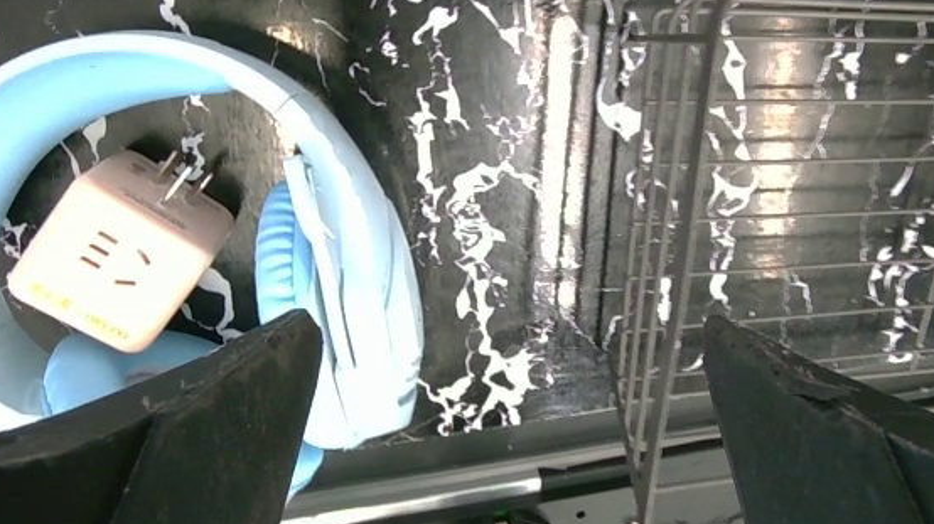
Would the white plug cube @ (117,251) be in the half of this photo touching the neighbouring image if the neighbour went on the right? no
With the camera's leftward direction counted as positive, is the sideways correction the gripper needs to line up with the white plug cube @ (117,251) positive or negative? positive
